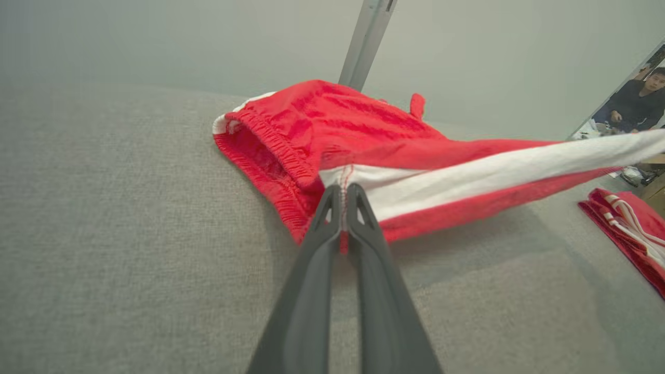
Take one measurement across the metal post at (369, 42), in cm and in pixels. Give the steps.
Actual span ≈ 7.0 cm
Edge pixels: (352, 35), (379, 46)
Span in the image = √((379 − 352)² + (46 − 35)²) = 29 px
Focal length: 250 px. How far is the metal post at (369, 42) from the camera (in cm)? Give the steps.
Distance from the camera = focal length × actual span / span in the image = 250 × 7.0 / 29 = 60.3 cm
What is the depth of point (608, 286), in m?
0.265
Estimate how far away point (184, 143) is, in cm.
22.1
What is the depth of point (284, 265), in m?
0.166
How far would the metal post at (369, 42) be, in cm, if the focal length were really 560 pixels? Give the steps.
Distance from the camera = focal length × actual span / span in the image = 560 × 7.0 / 29 = 135.2 cm
